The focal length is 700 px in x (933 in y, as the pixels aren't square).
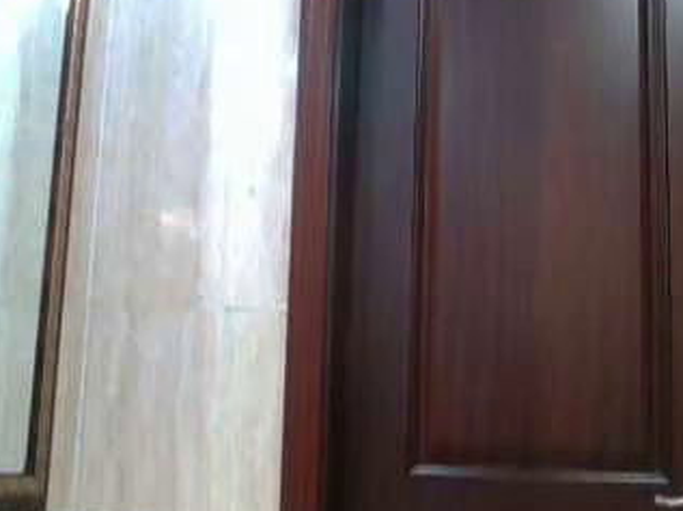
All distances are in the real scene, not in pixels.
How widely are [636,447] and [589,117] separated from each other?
43.8 centimetres

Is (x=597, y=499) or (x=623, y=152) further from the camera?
(x=623, y=152)

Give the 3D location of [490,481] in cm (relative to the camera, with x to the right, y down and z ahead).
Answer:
(25.3, 28.9, 115.8)

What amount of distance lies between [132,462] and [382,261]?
504 millimetres

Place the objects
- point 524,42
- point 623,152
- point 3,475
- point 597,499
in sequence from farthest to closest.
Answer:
1. point 524,42
2. point 623,152
3. point 597,499
4. point 3,475

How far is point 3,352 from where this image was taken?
4.248ft

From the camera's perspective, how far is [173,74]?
4.416 ft

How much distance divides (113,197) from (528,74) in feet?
2.52

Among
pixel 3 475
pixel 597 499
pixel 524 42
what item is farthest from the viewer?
pixel 524 42

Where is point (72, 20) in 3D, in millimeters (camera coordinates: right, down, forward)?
(-445, -290, 1248)

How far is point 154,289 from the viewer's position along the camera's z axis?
1268 millimetres

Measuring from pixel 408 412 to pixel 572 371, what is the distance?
0.29 meters

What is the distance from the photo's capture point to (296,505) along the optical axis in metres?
1.12

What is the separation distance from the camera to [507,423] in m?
1.17

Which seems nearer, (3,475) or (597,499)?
(3,475)

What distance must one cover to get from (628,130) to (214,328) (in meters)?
0.76

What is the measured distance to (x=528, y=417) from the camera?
1.16 metres

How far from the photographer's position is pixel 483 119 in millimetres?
1279

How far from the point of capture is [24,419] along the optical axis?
1126mm

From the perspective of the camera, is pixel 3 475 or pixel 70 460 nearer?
pixel 3 475

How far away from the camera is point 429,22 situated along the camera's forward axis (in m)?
1.34

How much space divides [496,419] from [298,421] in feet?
1.10

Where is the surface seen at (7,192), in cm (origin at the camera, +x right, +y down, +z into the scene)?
(-60.3, -8.1, 135.0)
